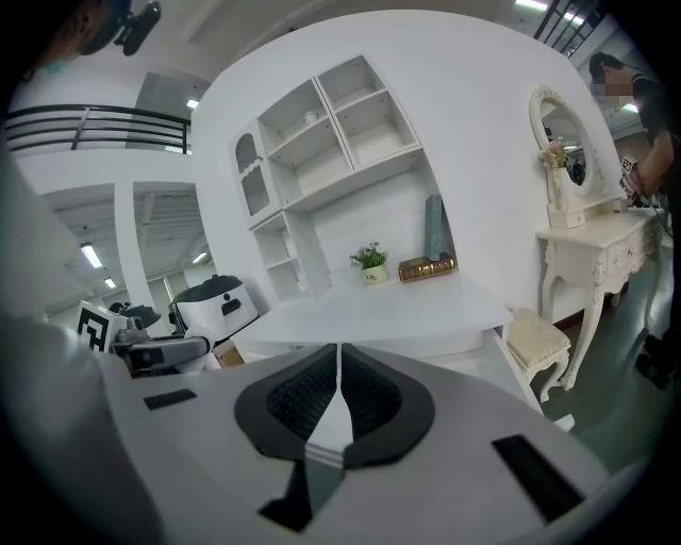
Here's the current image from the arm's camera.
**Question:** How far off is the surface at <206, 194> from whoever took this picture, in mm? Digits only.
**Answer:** 1387

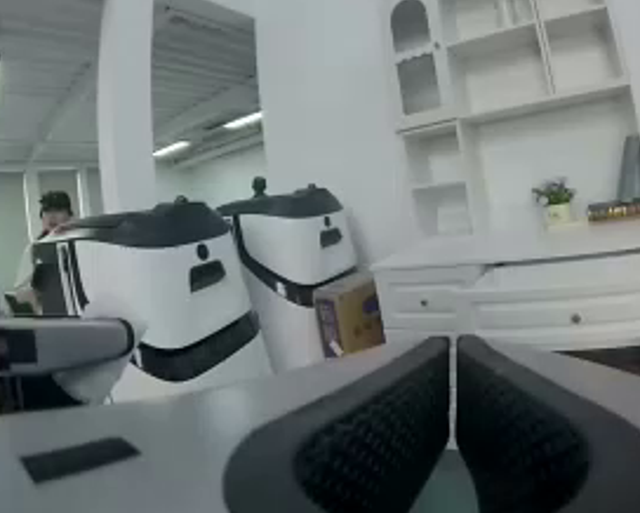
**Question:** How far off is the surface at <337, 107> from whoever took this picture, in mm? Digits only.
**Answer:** 1937

